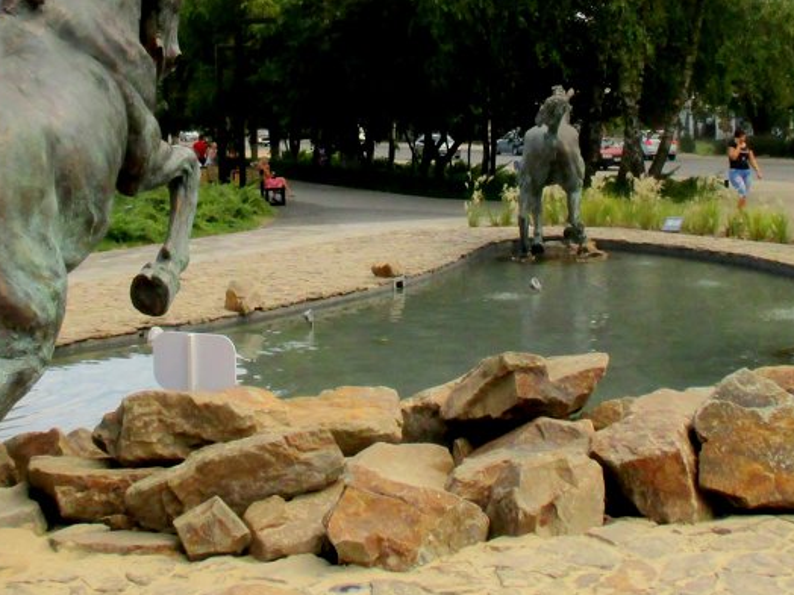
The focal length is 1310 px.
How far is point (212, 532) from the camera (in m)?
5.02
